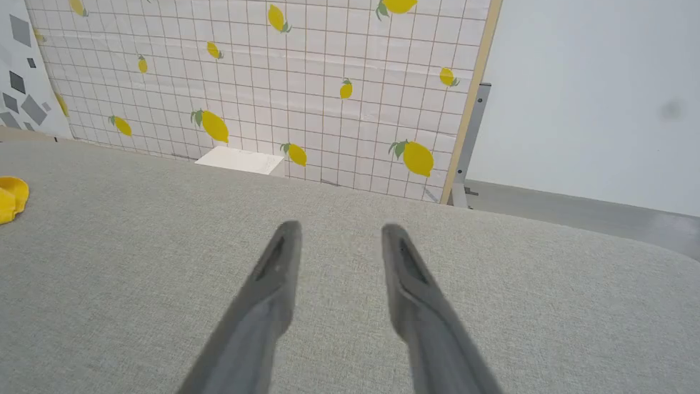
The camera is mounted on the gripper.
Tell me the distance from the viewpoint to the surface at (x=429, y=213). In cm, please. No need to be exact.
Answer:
41 cm
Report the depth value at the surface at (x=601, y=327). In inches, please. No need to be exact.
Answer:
12 in
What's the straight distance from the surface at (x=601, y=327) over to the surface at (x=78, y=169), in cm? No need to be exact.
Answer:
59 cm
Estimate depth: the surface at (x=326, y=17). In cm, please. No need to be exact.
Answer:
78 cm
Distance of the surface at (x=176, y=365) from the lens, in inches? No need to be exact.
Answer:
9 in
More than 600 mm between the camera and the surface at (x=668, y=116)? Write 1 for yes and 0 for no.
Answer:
1
